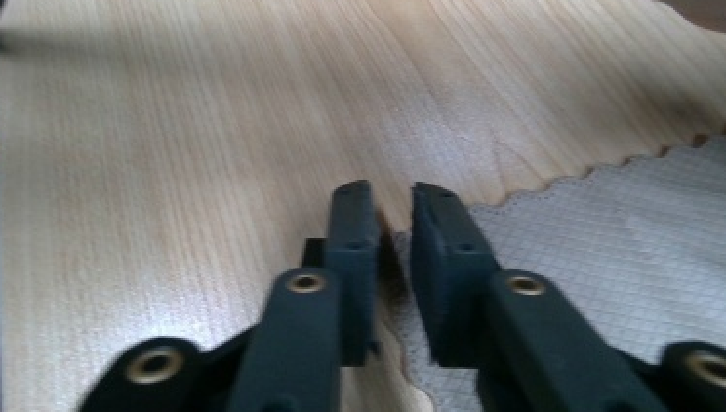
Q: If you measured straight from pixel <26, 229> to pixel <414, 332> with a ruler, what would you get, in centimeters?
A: 10.5
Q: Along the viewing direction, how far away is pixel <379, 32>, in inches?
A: 6.0
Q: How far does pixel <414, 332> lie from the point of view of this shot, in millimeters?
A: 104
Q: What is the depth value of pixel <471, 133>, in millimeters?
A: 134
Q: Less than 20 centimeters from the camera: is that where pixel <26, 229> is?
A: yep
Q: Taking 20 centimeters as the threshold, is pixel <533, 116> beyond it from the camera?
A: nope
